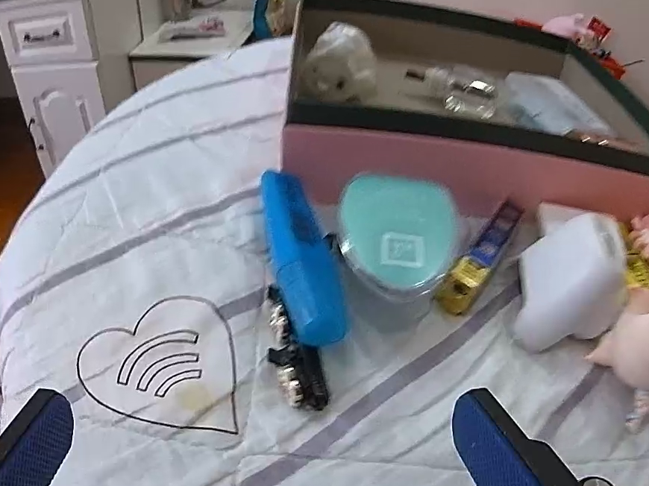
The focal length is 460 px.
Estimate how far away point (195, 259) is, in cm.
21.1
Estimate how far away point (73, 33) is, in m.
0.94
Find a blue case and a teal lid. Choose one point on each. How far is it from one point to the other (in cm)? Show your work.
Blue case: at (304, 265), depth ≈ 17.5 cm
Teal lid: at (400, 229), depth ≈ 18.2 cm
Gap in the image plane ≈ 4.3 cm
Depth gap = 18.2 − 17.5 = 0.7 cm
Total distance = √(gap in the image plane² + depth gap²) = √(4.3² + 0.7²) = 4.4 cm
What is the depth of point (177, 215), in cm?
23.3
